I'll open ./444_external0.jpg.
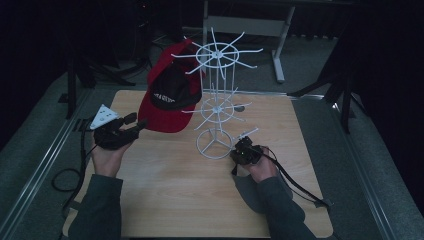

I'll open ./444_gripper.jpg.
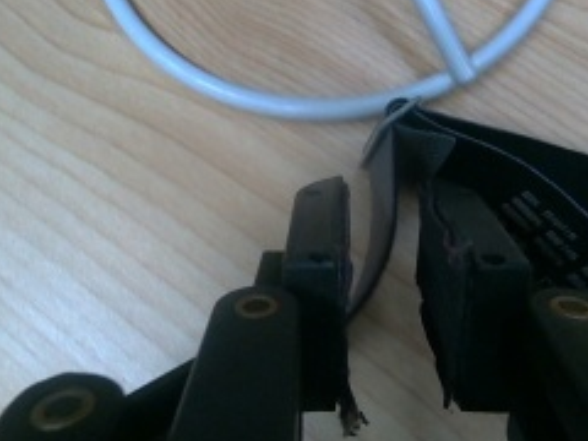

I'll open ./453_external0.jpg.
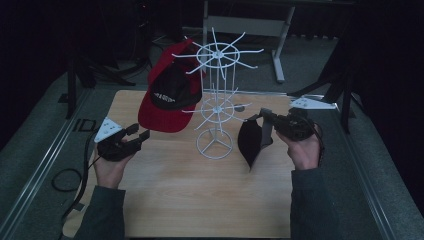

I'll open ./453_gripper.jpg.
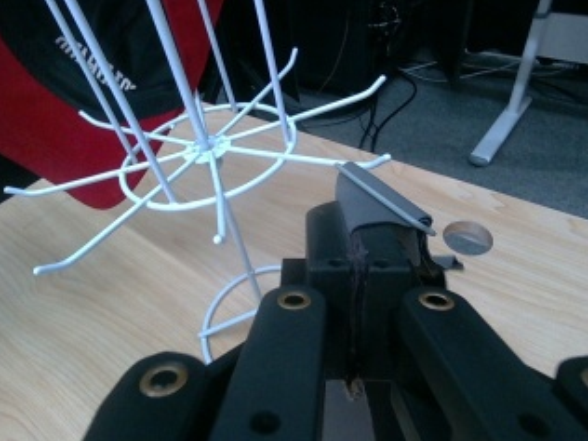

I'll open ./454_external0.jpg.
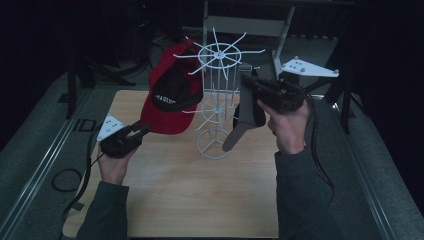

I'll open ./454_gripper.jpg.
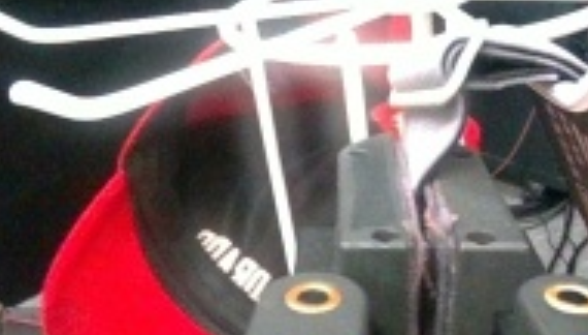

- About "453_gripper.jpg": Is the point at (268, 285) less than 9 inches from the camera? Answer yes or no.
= No
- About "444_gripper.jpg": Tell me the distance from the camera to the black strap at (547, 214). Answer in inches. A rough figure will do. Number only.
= 4
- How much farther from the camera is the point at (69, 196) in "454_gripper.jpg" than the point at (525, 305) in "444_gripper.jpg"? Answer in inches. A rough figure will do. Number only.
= 50
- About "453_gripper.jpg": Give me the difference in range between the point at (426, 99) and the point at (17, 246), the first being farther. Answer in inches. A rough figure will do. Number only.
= 50
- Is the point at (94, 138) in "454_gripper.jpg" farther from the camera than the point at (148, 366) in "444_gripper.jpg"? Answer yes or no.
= Yes
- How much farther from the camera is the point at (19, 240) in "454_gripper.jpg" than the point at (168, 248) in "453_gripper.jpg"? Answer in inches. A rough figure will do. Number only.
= 33
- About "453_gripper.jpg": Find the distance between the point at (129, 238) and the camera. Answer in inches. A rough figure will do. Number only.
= 19
